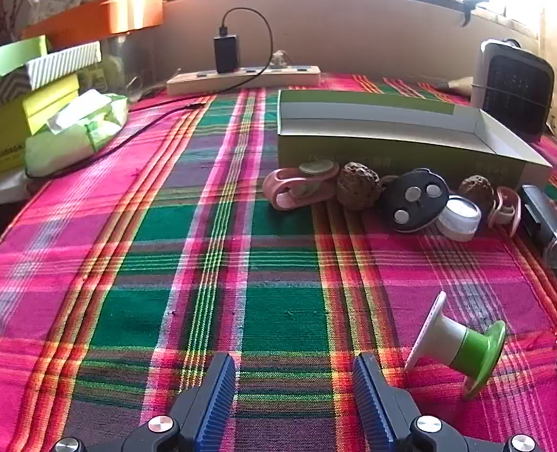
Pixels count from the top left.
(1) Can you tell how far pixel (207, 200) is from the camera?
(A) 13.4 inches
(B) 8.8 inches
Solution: B
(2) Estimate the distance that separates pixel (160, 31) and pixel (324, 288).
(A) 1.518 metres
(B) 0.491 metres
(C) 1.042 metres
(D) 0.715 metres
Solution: D
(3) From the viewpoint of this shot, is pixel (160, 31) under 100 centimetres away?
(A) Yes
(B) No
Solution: A
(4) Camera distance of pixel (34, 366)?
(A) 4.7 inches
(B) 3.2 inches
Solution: A
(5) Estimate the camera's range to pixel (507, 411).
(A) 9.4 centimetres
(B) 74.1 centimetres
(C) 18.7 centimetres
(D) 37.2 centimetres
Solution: A
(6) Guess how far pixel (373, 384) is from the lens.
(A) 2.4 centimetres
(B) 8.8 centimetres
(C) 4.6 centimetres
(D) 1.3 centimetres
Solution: B
